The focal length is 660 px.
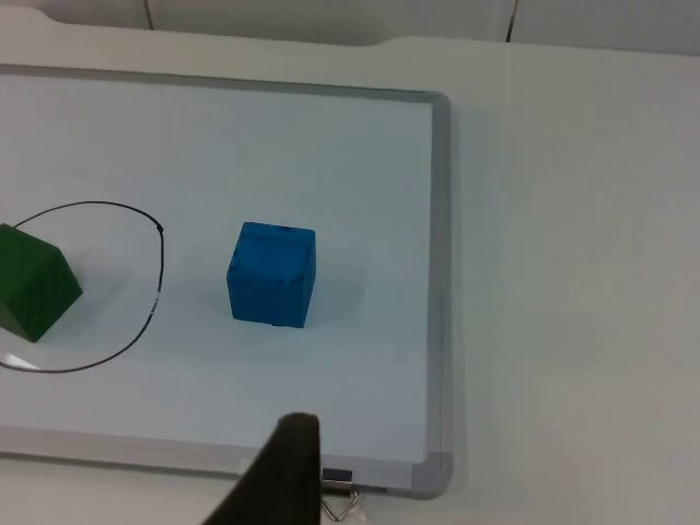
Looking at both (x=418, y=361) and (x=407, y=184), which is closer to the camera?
(x=418, y=361)

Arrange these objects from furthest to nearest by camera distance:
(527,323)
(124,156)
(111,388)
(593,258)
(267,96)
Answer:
(267,96), (124,156), (593,258), (527,323), (111,388)

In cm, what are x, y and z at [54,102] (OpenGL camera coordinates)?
(-26.9, 16.4, -61.5)

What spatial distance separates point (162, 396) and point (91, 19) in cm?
51.8

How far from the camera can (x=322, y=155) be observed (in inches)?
22.35

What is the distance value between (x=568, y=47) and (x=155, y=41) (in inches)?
16.74

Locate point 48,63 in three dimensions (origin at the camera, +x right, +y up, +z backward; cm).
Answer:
(-29.8, 21.7, -66.9)

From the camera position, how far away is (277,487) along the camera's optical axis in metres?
0.091

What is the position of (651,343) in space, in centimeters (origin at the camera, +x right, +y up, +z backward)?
(20.2, -4.2, -45.0)

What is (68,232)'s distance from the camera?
51.0 cm

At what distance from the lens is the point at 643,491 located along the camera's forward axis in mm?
385

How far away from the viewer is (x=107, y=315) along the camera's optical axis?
460mm

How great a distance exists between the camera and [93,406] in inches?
16.39

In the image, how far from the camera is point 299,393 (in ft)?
1.381

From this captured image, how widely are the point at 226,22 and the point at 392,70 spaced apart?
0.203 m

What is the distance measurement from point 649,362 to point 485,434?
125 millimetres

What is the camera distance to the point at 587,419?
414 millimetres

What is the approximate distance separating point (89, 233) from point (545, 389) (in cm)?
34.9

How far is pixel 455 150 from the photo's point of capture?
58.0 cm

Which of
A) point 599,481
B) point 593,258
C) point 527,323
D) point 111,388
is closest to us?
point 599,481

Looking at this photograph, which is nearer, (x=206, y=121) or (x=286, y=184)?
(x=286, y=184)

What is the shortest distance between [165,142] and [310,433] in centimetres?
51.5
